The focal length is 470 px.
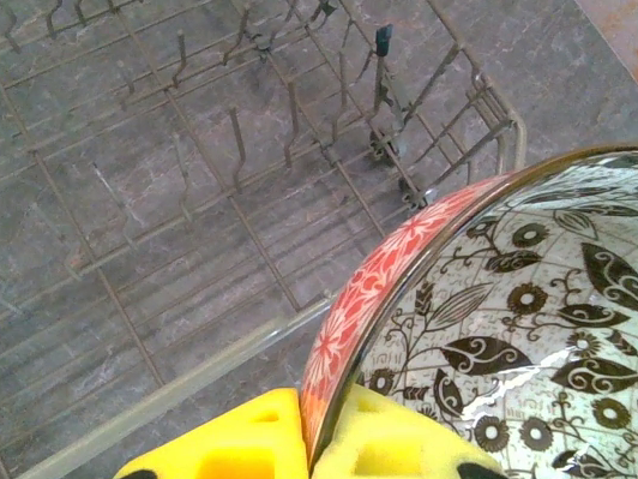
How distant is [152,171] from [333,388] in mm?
362

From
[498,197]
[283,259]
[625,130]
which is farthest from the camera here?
[625,130]

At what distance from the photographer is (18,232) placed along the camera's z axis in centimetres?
36.7

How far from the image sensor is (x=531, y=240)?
12.5cm

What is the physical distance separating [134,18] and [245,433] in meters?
0.451

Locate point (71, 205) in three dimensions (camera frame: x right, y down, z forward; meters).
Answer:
(-0.201, -0.027, 0.378)

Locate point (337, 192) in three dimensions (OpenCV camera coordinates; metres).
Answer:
(0.016, -0.041, 0.411)

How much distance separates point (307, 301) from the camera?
0.385 m

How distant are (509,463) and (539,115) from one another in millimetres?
403

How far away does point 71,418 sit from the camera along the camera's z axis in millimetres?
342

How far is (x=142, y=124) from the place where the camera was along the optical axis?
402 millimetres

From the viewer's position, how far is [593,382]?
0.448ft

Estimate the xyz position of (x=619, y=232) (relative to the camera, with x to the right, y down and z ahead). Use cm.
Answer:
(7.5, -0.2, 11.8)

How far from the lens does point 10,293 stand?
1.169ft

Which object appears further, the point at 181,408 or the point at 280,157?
the point at 280,157

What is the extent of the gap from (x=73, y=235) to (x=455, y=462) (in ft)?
1.241

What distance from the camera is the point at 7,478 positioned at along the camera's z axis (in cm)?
32.3

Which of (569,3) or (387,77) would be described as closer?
(387,77)

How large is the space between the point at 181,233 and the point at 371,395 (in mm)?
326

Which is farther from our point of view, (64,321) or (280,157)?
(280,157)

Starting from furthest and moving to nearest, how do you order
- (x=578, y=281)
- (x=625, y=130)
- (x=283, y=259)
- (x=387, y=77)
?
(x=625, y=130) → (x=283, y=259) → (x=387, y=77) → (x=578, y=281)

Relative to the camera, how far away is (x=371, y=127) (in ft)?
1.415

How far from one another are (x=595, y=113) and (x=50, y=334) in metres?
0.530
